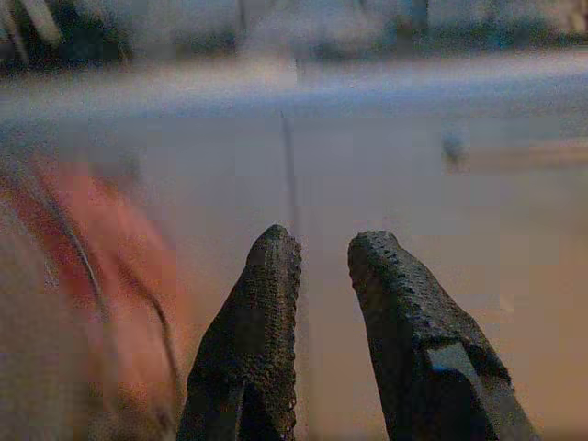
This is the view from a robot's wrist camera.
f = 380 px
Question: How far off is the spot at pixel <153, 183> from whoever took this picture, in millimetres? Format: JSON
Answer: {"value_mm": 455}

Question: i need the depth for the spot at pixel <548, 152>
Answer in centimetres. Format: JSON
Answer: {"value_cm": 43.3}

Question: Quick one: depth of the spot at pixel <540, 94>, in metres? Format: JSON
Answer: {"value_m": 0.397}

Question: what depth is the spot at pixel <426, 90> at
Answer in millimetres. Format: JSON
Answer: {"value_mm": 396}

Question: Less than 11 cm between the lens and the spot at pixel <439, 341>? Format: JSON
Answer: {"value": true}

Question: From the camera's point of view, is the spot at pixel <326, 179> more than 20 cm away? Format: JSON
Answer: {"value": true}

